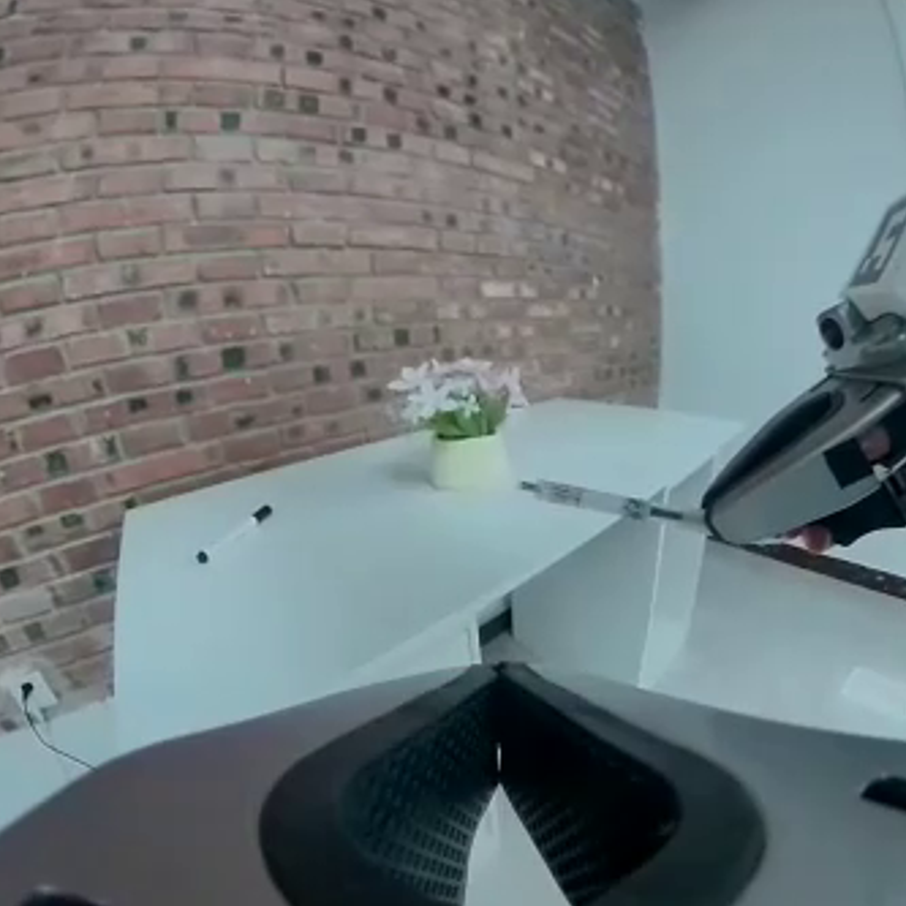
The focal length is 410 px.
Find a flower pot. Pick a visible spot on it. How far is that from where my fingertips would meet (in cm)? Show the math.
Where the fingertips would meet: at (526, 641), depth ≈ 11.0 cm
Flower pot: at (466, 466), depth ≈ 64.5 cm
Ahead = object depth − fingertip depth = 64.5 − 11.0 = 53.5 cm
Right of the fingertips ≈ -5.9 cm
Down from the fingertips ≈ -3.3 cm
Total distance = √(ahead² + right² + down²) = √(53.5² + (-5.9)² + (-3.3)²) = 53.9 cm
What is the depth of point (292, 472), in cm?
77.9
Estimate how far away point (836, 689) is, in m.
0.963
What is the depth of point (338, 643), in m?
0.329
